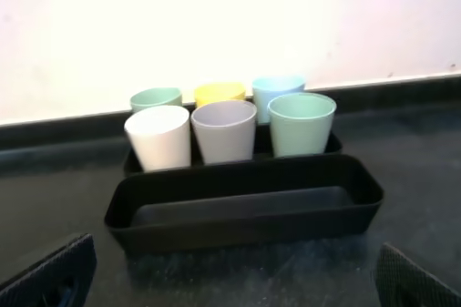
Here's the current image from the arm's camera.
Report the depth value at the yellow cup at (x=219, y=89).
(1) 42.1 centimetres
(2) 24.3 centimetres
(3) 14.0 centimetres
1
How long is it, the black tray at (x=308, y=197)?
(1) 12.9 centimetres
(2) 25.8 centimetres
2
